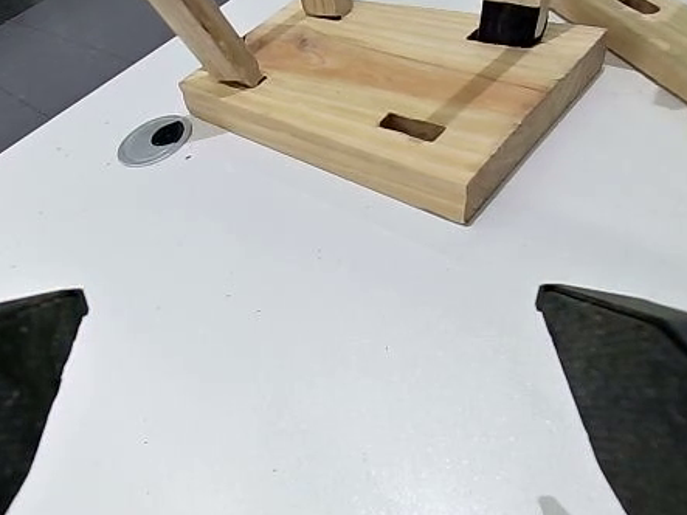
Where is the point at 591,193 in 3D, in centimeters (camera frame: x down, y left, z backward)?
(-3.1, -12.0, -22.9)

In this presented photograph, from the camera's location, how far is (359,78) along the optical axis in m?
0.293

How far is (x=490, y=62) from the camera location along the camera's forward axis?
272 millimetres

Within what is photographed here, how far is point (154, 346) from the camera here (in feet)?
0.764

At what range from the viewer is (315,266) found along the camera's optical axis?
0.241 metres

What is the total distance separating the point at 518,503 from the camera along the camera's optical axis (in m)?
0.146

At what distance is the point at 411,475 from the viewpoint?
0.160 m

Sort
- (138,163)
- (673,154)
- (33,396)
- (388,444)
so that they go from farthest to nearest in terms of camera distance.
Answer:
(138,163) > (673,154) > (388,444) > (33,396)

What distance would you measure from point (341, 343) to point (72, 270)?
0.184 meters

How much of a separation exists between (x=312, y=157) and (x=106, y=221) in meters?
0.144

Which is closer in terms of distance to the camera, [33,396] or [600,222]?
[33,396]

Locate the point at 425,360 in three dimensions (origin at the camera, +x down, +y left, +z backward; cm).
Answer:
(4.2, -3.4, -18.9)

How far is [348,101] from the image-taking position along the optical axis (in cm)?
27.9

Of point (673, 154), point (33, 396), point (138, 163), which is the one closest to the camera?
point (33, 396)

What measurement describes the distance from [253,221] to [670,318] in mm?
237

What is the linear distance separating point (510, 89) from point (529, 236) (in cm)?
8.4

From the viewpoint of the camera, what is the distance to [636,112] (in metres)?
0.261

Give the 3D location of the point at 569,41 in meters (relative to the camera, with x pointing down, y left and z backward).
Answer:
(-0.119, -0.126, -0.271)

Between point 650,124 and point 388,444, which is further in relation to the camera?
point 650,124

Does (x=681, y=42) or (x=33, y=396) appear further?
(x=681, y=42)

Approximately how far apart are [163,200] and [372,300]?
17.1 centimetres

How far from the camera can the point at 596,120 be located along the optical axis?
10.46 inches

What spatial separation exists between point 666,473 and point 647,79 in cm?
28.3
